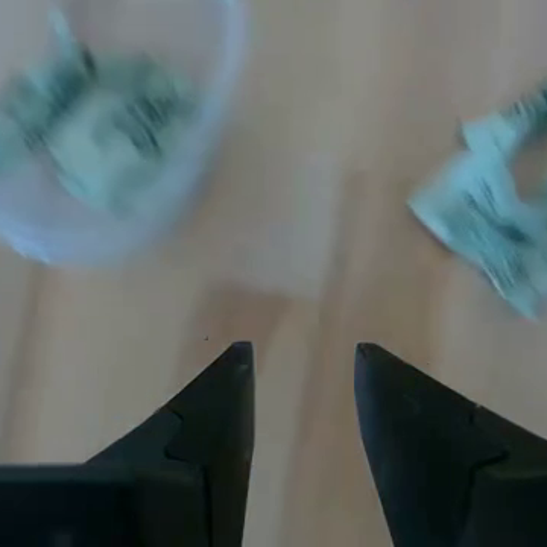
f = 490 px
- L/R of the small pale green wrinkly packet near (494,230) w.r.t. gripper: right
